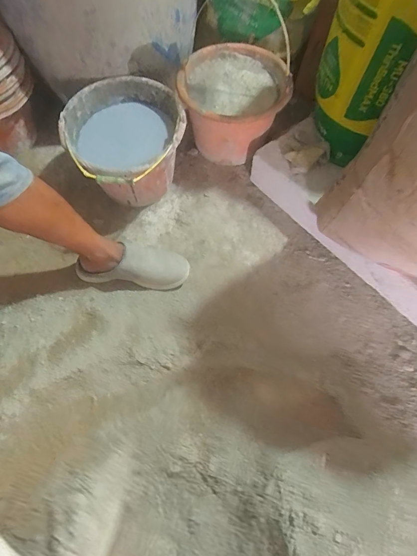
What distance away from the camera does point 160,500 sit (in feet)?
1.93

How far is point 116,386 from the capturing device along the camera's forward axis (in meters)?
0.63

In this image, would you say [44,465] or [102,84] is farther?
[102,84]

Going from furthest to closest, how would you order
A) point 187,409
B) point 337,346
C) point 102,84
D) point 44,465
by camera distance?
point 102,84
point 337,346
point 187,409
point 44,465

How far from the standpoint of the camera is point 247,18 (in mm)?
894

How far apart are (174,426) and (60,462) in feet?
0.63

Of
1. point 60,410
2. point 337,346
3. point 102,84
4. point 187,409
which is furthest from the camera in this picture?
point 102,84

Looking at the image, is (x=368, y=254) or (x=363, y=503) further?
(x=368, y=254)

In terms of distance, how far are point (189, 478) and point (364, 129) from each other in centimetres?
75.6

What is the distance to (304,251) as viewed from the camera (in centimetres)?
81.8

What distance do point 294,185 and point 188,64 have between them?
0.40 meters

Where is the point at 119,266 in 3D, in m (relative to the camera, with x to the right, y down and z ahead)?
(-0.192, -0.024, 0.735)

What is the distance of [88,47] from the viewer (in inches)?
29.35

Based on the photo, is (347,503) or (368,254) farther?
(368,254)

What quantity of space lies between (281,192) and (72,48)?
0.57 metres

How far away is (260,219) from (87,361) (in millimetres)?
519

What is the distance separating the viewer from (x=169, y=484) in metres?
0.59

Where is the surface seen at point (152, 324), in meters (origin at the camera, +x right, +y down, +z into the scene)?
(-0.116, 0.096, 0.713)

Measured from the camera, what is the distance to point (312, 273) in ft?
2.60

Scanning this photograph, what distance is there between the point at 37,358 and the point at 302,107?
97.8 cm

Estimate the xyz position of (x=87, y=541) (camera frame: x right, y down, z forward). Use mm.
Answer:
(-138, 300, 389)

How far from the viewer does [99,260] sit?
2.375 ft

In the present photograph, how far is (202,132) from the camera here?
33.37 inches
